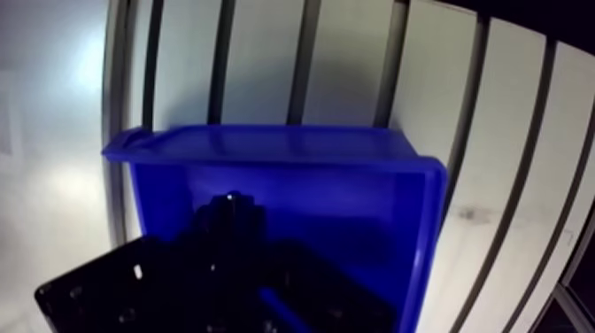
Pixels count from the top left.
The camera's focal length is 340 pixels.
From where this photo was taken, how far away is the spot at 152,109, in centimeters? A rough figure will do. approximately 22 cm
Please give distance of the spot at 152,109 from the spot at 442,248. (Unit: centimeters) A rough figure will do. approximately 22 cm
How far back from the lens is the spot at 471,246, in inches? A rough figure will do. approximately 8 in
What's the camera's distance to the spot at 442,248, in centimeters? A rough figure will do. approximately 21 cm
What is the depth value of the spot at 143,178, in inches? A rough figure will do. approximately 7 in
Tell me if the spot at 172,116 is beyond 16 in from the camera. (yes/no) no
